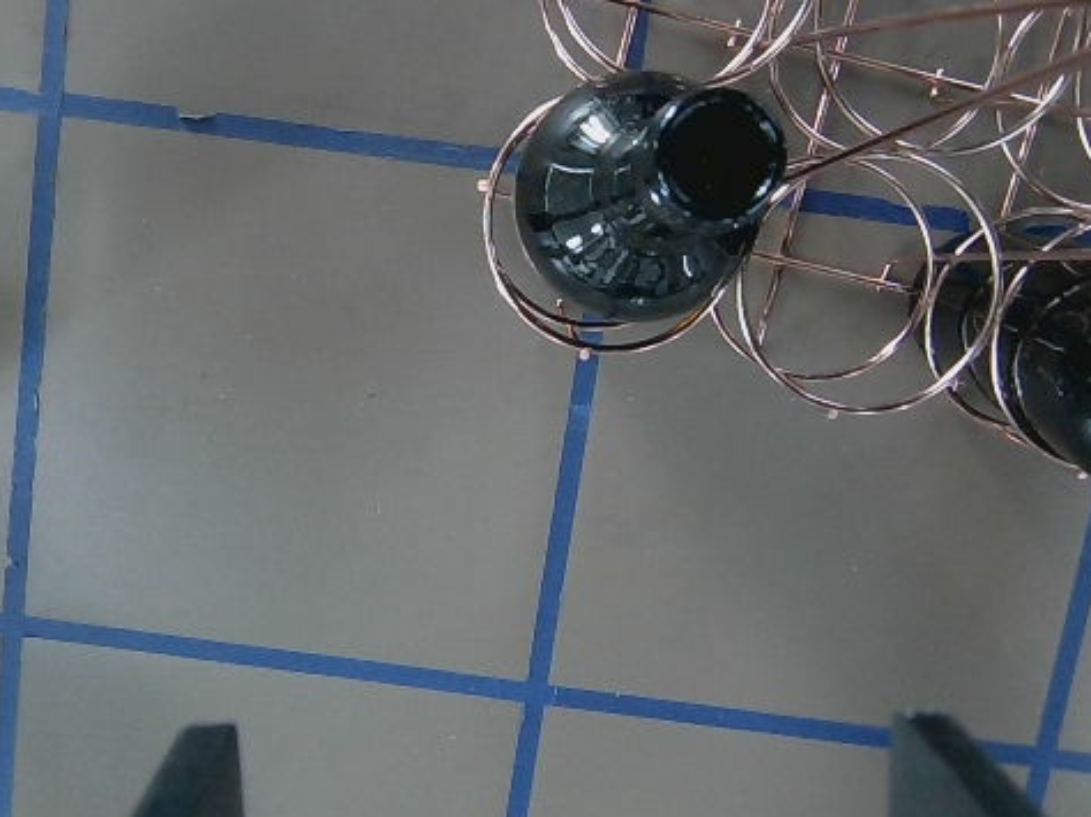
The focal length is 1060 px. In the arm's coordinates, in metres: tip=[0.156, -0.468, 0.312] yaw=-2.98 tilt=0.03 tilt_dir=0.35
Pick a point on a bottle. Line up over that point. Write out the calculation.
Bottle: at (650, 173)
Going straight down, the gripper lands at: (528, 409)
Gap right in the picture ≈ 0.021 m
Gap up in the picture ≈ 0.087 m
Picture right, in the arm's axes = (cos(yaw), sin(yaw)) = (cos(-2.98), sin(-2.98)) = (-0.987, -0.161)
Picture up, in the arm's axes = (-sin(yaw), cos(yaw)) = (0.161, -0.987)
Move = gap right · picture right + gap up · picture up = 0.021 · (-0.987, -0.161) + 0.087 · (0.161, -0.987) = (-0.007, -0.089) m
Target = tip + move = (0.156, -0.468) + (-0.007, -0.089) = (0.149, -0.557) m
Distance to move = √((-0.007)² + (-0.089)²) = 0.089 m
Lined up before the move (within 0.02 m)? 0.089 ≥ 0.02, so no
